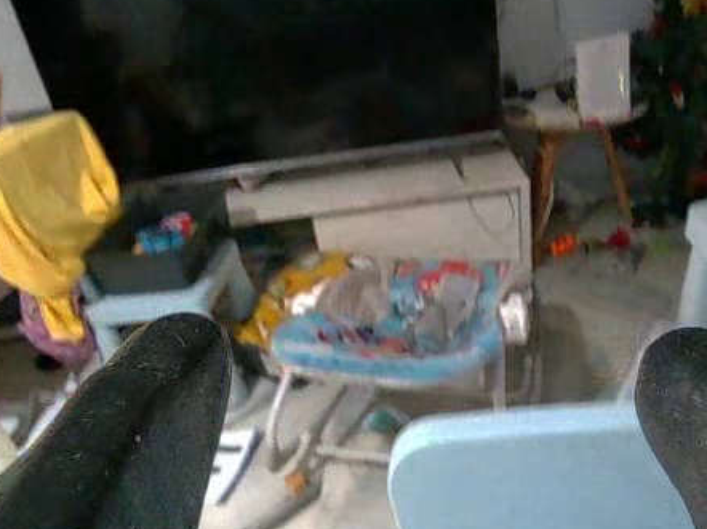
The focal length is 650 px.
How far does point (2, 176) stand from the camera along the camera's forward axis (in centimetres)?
124.5

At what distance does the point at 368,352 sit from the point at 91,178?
794mm

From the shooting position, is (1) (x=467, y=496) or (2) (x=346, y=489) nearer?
(1) (x=467, y=496)

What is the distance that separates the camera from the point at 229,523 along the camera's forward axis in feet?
3.82

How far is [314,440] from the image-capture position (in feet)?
4.19

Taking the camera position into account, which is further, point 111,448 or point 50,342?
point 50,342

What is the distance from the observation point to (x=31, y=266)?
4.192ft

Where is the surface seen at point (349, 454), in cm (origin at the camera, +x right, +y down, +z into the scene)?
(-0.8, 37.0, 124.7)

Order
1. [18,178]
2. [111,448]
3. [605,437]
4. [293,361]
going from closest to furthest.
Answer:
1. [111,448]
2. [605,437]
3. [293,361]
4. [18,178]

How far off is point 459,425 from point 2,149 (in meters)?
1.17

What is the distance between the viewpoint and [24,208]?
50.27 inches

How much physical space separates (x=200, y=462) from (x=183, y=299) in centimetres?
132.9

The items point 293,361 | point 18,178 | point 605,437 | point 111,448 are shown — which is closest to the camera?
point 111,448

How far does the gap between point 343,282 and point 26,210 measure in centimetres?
62.0

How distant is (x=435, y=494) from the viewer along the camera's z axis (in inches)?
15.79

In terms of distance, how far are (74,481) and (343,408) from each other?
134.1cm

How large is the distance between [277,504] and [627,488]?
36.07 inches

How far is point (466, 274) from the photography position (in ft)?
4.60

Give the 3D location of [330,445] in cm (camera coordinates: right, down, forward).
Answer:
(-4.6, 36.1, 128.4)

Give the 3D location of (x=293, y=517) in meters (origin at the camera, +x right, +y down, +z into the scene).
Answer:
(-0.107, 0.454, 1.151)

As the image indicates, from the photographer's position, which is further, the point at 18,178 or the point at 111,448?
the point at 18,178

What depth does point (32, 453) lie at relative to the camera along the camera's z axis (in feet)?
0.22

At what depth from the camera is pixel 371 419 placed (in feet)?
4.36
